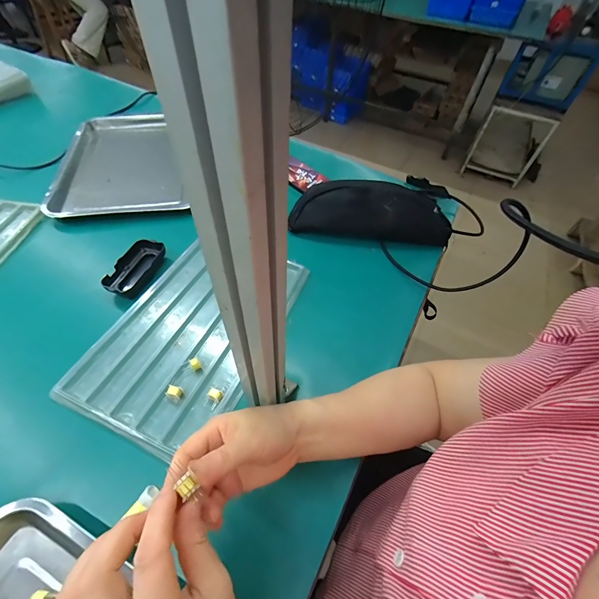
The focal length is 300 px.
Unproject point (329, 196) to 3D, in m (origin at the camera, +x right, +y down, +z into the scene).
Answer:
(0.052, -0.177, 0.516)

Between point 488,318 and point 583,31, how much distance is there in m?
1.529

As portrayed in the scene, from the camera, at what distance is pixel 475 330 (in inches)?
50.92

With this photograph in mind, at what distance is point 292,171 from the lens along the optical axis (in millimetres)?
664

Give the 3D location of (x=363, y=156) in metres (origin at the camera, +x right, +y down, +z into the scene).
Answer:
(0.515, -1.158, 2.430)

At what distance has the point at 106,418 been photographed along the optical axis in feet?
1.115

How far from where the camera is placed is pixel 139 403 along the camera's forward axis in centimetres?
36.3

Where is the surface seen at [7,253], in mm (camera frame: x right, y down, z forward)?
(-484, -77, 498)

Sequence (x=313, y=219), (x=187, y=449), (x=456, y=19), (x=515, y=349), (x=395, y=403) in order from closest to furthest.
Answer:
1. (x=187, y=449)
2. (x=395, y=403)
3. (x=313, y=219)
4. (x=515, y=349)
5. (x=456, y=19)

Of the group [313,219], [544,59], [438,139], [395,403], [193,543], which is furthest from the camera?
[438,139]

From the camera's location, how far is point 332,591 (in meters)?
0.352

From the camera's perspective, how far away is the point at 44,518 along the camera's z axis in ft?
0.902

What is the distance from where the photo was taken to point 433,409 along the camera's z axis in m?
0.319

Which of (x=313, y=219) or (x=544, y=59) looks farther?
(x=544, y=59)

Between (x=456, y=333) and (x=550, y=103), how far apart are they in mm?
1626

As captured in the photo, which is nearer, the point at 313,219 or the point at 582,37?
the point at 313,219

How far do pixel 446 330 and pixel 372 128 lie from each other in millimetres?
1764

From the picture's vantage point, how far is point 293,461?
26.8cm

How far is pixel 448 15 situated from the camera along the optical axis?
1708mm

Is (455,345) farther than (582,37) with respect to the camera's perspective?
No

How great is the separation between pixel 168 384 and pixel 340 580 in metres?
0.307

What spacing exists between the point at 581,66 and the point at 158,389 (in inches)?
102.24

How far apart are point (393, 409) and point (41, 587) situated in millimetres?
353
